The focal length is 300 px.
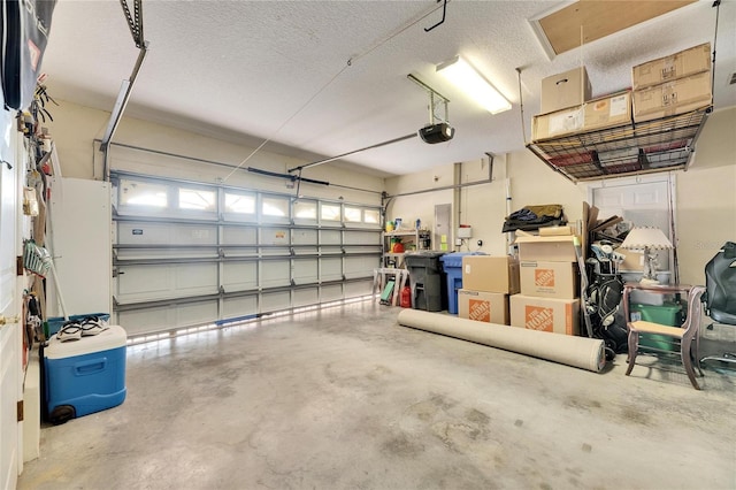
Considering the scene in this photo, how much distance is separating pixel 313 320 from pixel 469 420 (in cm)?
348

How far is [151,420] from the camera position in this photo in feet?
7.00

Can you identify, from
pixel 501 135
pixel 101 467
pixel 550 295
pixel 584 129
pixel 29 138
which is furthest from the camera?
pixel 501 135

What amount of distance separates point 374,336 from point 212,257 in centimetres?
287

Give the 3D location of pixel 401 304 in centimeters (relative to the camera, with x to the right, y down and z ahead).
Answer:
(70, 122, 614)

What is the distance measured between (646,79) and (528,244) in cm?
197

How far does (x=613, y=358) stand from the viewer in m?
3.15

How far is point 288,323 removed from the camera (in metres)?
4.90

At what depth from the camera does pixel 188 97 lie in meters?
3.56

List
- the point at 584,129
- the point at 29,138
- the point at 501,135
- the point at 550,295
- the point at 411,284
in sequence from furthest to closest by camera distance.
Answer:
the point at 411,284
the point at 501,135
the point at 550,295
the point at 584,129
the point at 29,138

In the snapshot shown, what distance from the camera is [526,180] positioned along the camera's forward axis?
18.3 feet

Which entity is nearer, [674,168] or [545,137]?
[545,137]

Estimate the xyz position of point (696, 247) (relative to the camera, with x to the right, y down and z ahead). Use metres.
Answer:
(4.40, 0.04, 3.99)

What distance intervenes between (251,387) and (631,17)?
434cm

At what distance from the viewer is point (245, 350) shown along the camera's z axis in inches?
142

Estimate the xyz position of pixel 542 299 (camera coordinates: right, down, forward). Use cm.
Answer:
(210, 66, 359)

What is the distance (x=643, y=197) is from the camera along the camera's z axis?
14.6 ft

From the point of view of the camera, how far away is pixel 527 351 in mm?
3197

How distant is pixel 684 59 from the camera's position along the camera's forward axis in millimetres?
2266

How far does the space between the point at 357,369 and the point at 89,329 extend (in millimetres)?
2266

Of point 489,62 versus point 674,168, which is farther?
point 674,168

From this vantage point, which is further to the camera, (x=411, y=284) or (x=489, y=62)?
(x=411, y=284)

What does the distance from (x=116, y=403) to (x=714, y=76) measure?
21.1 ft
